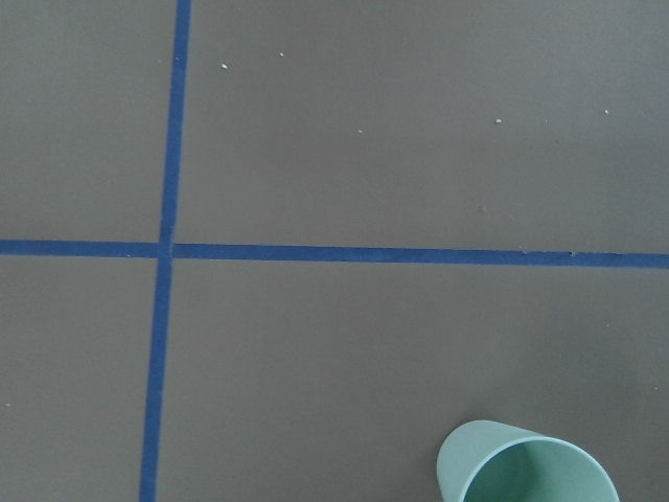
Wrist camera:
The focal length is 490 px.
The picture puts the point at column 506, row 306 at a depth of 31.5 centimeters.
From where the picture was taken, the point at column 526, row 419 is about 30.8 centimeters away.
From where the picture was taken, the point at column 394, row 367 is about 30.9 centimeters away.
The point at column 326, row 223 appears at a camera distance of 31.8 centimeters.
